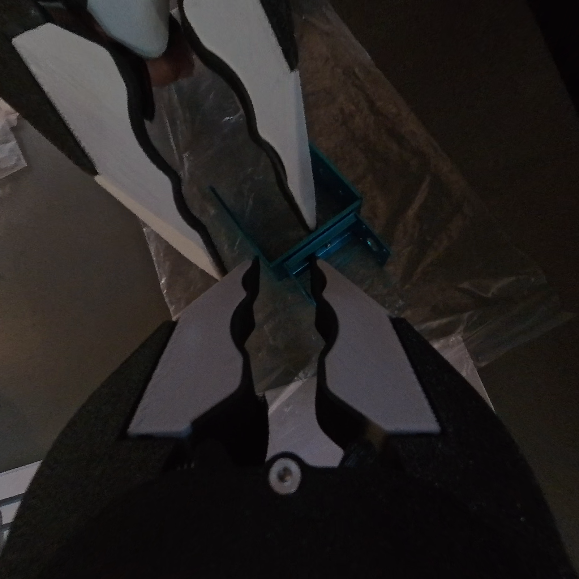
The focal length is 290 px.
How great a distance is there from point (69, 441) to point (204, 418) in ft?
0.089

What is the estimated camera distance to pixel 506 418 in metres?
0.128

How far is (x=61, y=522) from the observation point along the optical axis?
4.9 centimetres

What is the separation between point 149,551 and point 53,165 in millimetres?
249

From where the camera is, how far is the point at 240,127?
0.187m

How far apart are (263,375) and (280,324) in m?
0.027

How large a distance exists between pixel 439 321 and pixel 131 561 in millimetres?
141

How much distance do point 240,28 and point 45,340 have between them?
188 mm

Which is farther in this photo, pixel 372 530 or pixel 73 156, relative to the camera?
pixel 73 156

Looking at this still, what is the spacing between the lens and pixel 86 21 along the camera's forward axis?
103 mm

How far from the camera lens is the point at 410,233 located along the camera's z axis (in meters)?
0.155

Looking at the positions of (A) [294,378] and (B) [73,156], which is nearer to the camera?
(B) [73,156]

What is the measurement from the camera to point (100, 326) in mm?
169

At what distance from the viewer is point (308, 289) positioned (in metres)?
0.155

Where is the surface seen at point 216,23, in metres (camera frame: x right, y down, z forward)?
(-0.024, -0.087, 0.095)

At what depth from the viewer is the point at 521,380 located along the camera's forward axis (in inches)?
5.15

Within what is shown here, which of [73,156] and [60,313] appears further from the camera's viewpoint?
[60,313]

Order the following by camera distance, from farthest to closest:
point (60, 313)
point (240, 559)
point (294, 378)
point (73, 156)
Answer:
point (60, 313) > point (294, 378) > point (73, 156) > point (240, 559)

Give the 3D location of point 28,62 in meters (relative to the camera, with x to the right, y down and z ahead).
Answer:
(-0.079, -0.069, 0.088)

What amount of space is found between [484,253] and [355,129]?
0.101 meters

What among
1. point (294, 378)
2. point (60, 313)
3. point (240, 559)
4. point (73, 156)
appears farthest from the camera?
point (60, 313)

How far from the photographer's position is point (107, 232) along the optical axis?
18.4cm

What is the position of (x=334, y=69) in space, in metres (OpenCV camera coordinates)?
(0.029, -0.142, 0.186)
